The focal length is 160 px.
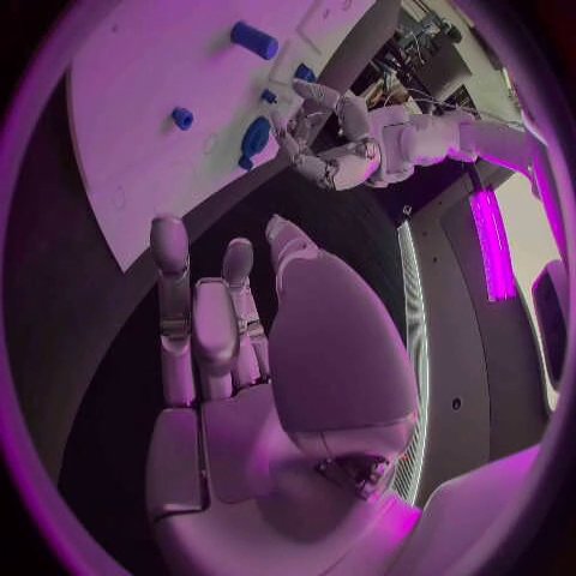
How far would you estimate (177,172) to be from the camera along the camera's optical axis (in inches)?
5.48

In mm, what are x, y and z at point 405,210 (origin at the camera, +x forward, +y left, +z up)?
(2016, -1926, 977)

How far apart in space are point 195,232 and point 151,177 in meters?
0.19

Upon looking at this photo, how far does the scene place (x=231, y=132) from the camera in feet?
0.57

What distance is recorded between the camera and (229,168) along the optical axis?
240 mm

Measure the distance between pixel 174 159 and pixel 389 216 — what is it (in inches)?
110.87

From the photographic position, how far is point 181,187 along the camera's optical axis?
0.17m

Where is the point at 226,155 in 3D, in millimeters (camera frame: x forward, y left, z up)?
(204, 86, 160)

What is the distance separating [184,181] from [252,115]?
4.98 inches

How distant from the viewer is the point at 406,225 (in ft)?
6.75

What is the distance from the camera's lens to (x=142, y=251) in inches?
6.22

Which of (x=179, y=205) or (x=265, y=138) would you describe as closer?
(x=179, y=205)

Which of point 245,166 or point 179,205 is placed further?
point 245,166

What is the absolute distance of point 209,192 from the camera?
236 mm

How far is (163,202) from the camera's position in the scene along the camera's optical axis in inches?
5.86

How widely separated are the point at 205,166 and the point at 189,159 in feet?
0.13

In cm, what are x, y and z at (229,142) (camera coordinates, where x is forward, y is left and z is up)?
(18.8, 7.6, 16.7)

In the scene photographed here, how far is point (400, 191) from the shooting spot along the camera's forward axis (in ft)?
6.30

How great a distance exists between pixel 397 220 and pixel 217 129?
2829mm

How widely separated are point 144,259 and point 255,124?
23.4 cm
